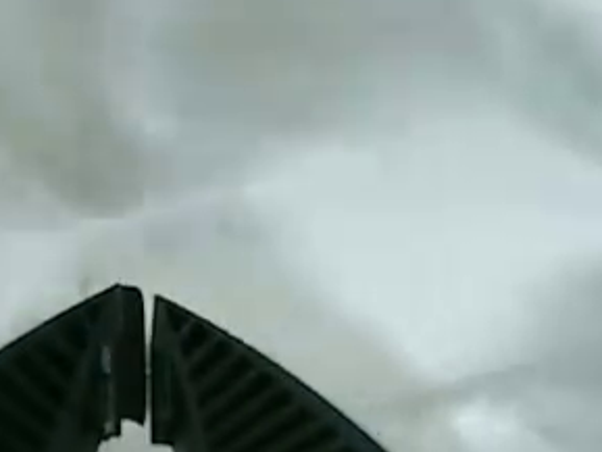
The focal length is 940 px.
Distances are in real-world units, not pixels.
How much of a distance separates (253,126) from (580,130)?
0.054 meters

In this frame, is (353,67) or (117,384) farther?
(353,67)

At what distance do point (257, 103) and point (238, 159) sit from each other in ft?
0.036

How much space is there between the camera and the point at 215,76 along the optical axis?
154mm

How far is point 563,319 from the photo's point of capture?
183 millimetres

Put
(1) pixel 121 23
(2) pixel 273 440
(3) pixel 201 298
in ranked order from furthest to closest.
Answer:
(3) pixel 201 298 → (1) pixel 121 23 → (2) pixel 273 440

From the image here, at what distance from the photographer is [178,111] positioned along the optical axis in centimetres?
15.6

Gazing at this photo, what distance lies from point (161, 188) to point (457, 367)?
0.220ft

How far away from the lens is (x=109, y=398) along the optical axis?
120 mm

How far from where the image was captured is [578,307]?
0.182 metres

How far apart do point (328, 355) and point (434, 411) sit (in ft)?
0.081

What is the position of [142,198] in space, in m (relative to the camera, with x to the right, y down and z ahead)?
(-0.028, -0.005, 0.165)

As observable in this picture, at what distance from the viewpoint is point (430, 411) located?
0.192 m

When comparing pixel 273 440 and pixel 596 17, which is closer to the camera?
pixel 273 440

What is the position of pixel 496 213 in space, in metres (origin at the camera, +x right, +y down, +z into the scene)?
(0.034, -0.002, 0.171)

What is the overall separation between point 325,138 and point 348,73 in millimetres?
12

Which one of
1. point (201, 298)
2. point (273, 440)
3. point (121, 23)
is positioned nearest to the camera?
point (273, 440)

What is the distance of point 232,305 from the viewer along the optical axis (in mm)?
177

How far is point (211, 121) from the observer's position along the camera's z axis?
158 mm

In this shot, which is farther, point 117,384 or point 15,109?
point 15,109

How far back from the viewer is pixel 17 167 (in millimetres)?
160

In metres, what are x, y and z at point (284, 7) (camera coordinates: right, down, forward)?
(-0.003, -0.035, 0.149)

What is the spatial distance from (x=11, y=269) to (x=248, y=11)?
6.5 centimetres
